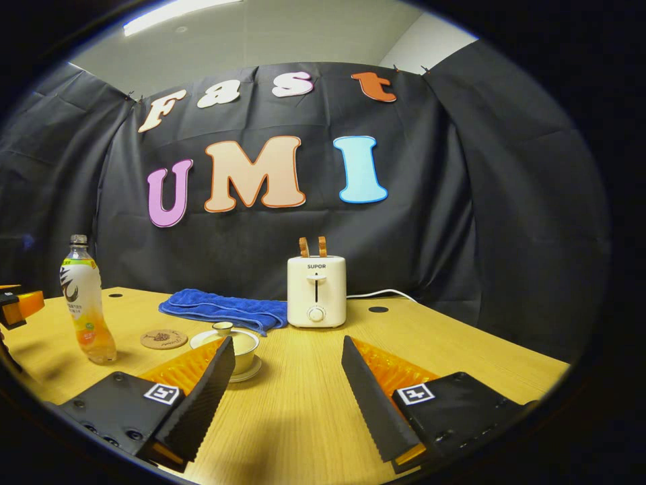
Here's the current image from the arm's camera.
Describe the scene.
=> An open gripper with black and orange fingers reaches over a light wooden table. On the table are a bottle of orange drink, a round coaster, a pale lidded cup on a saucer, a blue towel and a white toaster. Black cloth hangs behind, with colourful letters spelling "Fast UMI".
In terms of distance from the camera, by what margin does the spot at pixel (x=419, y=251) exceed the white toaster at (x=317, y=291)? Report lengths in centimetres.
=> 30.7 cm behind.
Give me the range from the camera to the teacup at (x=242, y=342). Report lengths in centimetres.
=> Roughly 23.6 cm.
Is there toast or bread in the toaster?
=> Yes, two brown slice-like pieces stick out of the top.
How far is the spot at pixel (x=147, y=170) from where the picture was taken? Report lengths in centimetres.
=> Approximately 78.9 cm.
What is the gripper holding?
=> Nothing, it looks open and empty.
Not the pixel distance, the real one: how far is the white toaster at (x=317, y=291) from the round coaster at (x=164, y=338)? Report lengths in centimetres.
=> Approximately 34.0 cm.
